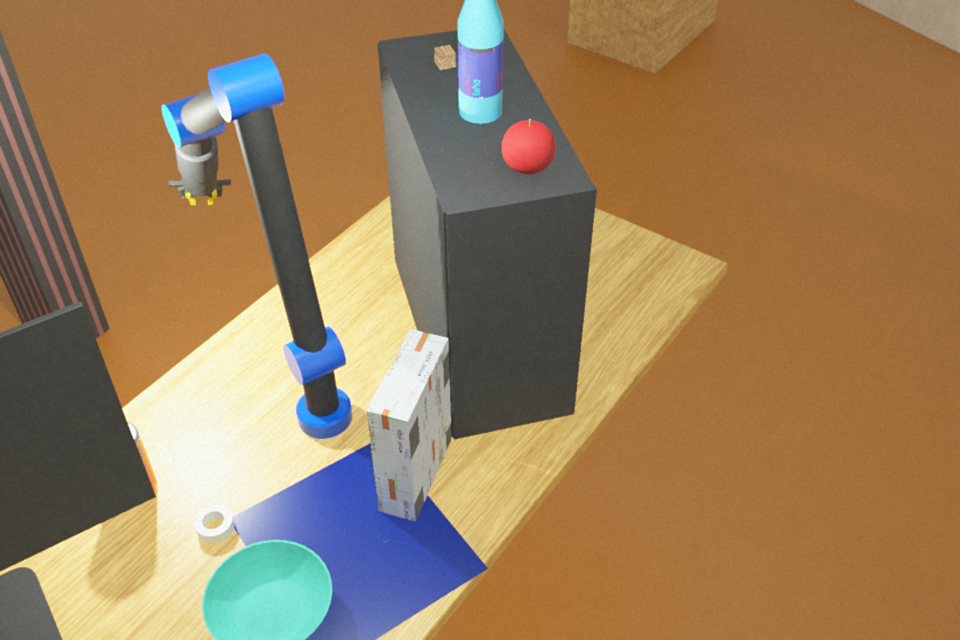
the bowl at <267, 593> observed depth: 1.38 meters
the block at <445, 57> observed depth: 1.49 meters
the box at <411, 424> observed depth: 1.33 meters
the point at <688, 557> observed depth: 2.15 meters
